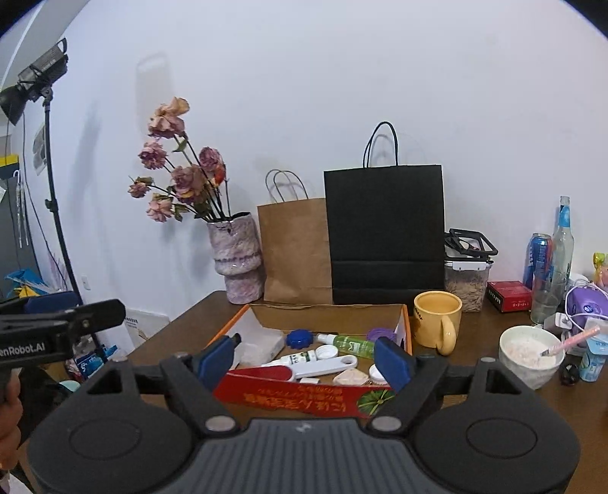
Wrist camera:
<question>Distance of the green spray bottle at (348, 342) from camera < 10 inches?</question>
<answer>nope</answer>
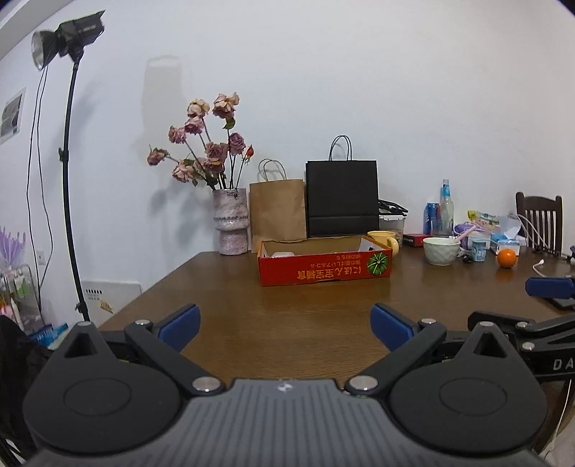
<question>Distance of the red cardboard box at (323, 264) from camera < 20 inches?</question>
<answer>nope</answer>
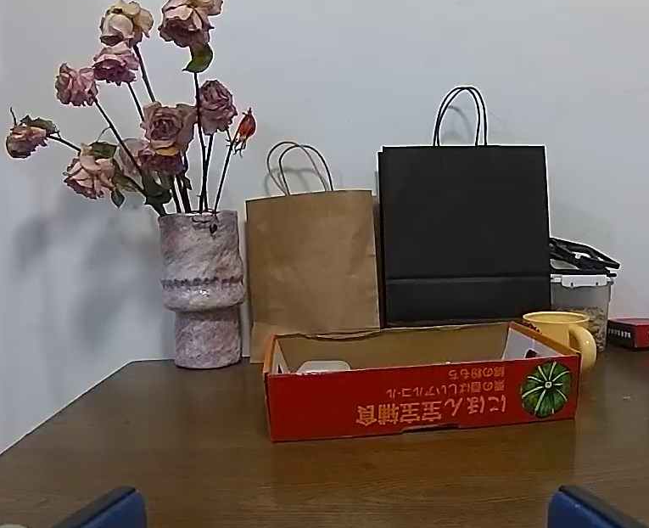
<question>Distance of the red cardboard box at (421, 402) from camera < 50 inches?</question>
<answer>yep</answer>
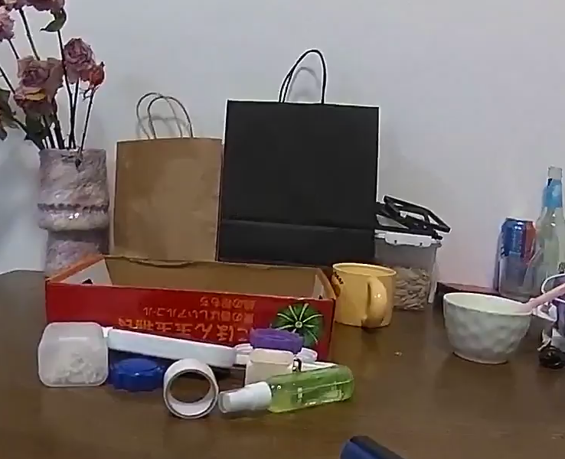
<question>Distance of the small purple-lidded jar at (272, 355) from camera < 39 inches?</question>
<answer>yep</answer>
